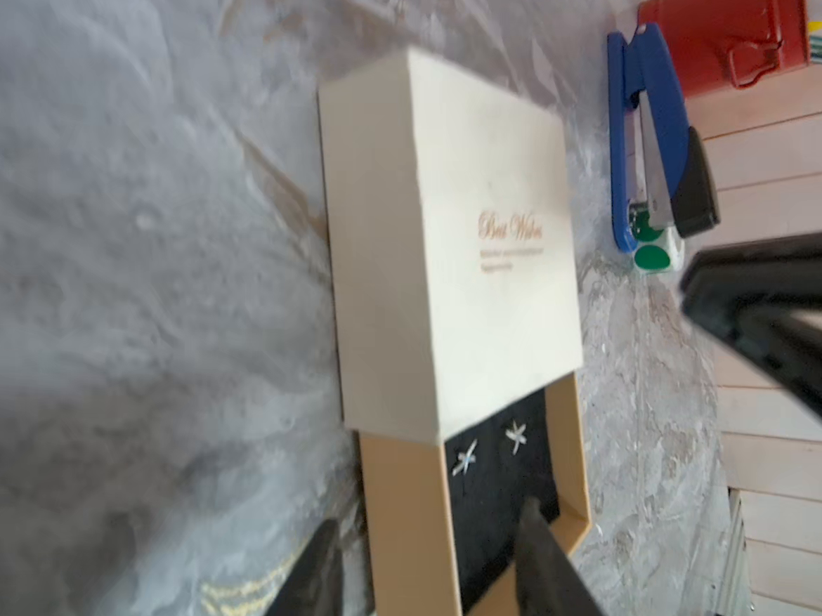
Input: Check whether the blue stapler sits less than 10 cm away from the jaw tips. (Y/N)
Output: N
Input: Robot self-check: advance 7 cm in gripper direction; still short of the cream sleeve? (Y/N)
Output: N
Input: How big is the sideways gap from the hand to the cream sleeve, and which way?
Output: Right 0.6 cm
